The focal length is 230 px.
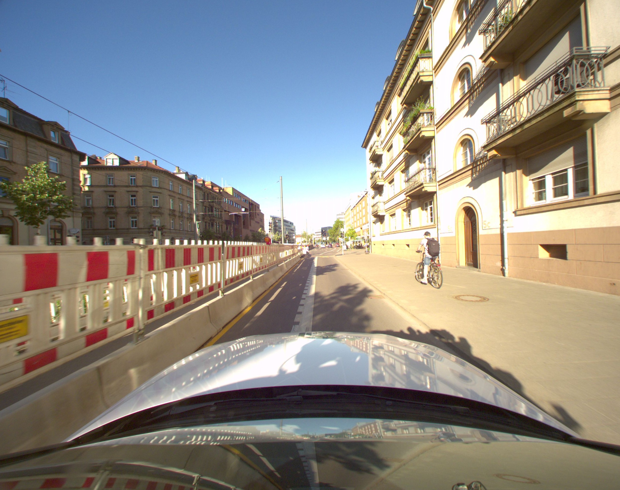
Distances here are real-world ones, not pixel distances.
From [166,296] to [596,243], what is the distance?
934 cm

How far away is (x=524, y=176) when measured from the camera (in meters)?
7.78

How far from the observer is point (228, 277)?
4989 mm

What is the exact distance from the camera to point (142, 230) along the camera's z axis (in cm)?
4090

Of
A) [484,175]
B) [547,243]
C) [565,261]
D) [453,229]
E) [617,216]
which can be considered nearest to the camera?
[617,216]

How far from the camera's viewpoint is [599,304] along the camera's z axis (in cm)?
470

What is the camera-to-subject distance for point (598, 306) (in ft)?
15.0

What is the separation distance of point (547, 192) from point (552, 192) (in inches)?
10.3

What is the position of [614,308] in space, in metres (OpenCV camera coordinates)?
(5.71, 1.21, 4.42)

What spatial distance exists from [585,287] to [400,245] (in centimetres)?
1411

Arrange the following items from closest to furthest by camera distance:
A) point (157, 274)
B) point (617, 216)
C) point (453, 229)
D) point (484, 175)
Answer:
1. point (157, 274)
2. point (617, 216)
3. point (484, 175)
4. point (453, 229)

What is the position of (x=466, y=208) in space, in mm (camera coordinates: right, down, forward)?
(7299, -1656, 11164)

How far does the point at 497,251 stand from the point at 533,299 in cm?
436

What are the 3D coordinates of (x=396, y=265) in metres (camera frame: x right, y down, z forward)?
(5.01, 1.29, 14.08)

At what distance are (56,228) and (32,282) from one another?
35691mm

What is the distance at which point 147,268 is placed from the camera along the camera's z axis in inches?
103

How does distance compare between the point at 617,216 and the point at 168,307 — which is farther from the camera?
the point at 617,216

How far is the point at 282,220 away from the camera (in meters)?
28.5

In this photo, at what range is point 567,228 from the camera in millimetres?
6400

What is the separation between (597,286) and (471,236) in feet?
18.0

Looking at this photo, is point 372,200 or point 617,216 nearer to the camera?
point 617,216

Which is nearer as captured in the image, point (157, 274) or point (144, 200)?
point (157, 274)

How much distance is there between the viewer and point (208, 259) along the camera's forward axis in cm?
420
